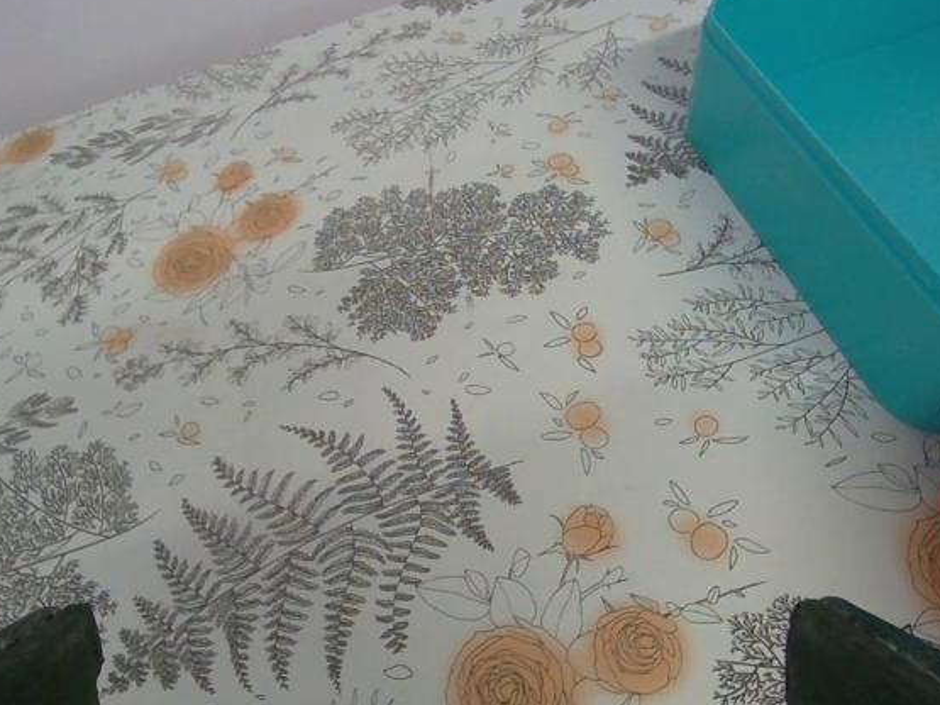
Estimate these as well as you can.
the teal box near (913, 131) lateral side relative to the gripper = right
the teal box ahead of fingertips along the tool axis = 25.5 cm
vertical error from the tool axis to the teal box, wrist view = up: 3.7 cm
